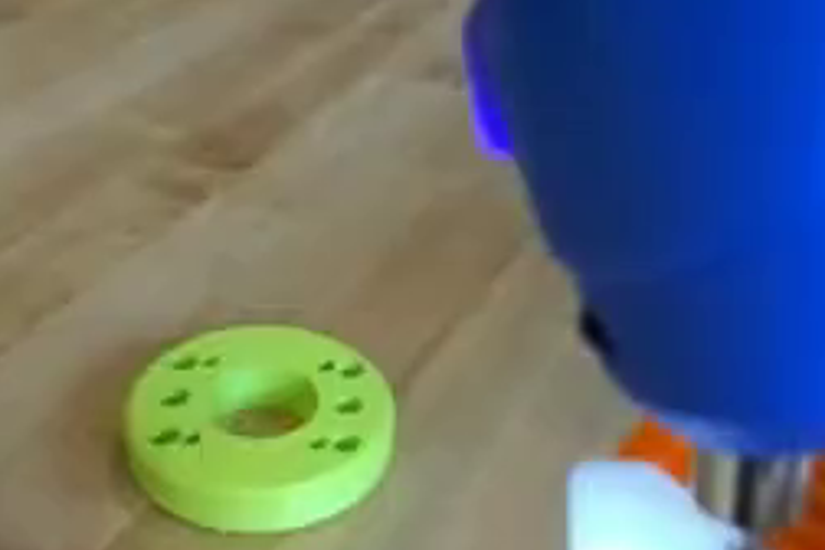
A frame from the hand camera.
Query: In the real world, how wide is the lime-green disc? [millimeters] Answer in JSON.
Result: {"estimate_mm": 87}
